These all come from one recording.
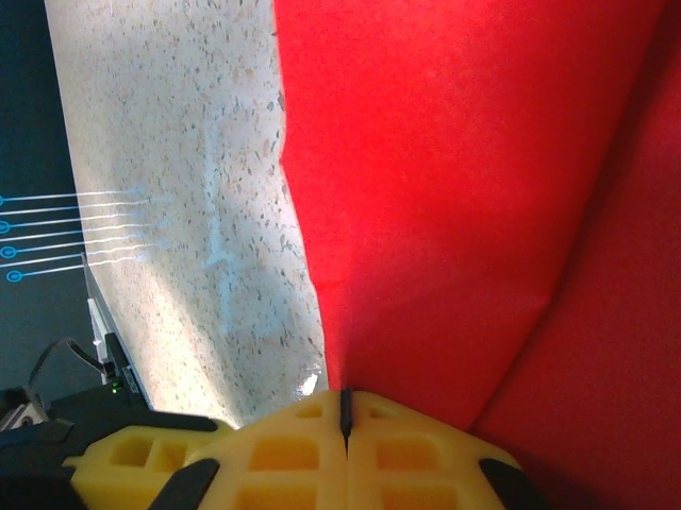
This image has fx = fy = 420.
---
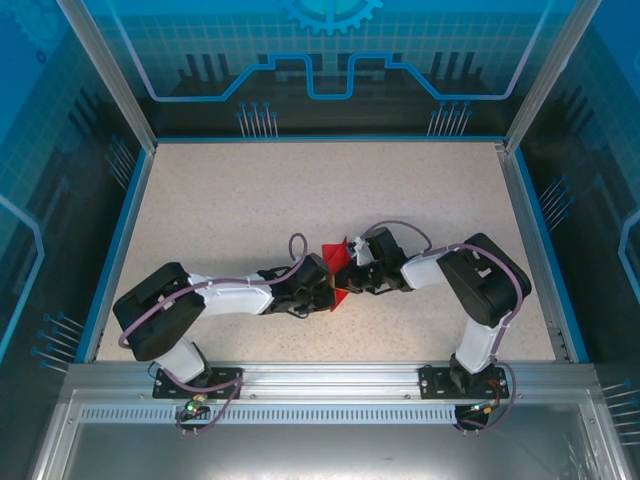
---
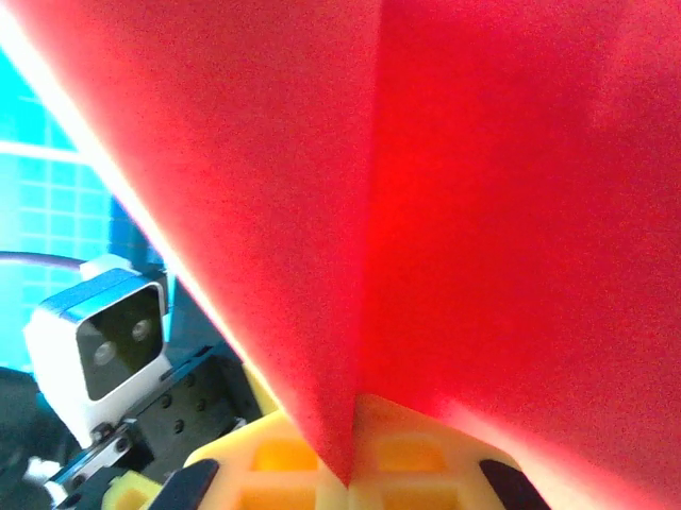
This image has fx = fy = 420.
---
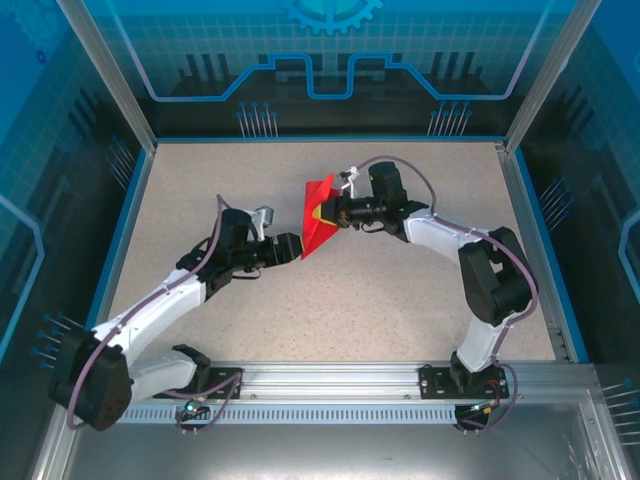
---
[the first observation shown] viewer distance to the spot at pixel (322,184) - 9 centimeters.
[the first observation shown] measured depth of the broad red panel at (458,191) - 6 centimeters.
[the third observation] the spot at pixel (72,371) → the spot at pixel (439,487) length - 16 centimeters.
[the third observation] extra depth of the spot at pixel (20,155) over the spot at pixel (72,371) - 36 centimeters.
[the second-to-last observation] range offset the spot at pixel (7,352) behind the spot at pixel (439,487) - 51 centimeters.
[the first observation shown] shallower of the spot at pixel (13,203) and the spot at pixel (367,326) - The spot at pixel (367,326).
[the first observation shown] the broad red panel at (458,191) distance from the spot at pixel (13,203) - 66 centimeters.
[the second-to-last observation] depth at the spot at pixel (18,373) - 22 centimeters.
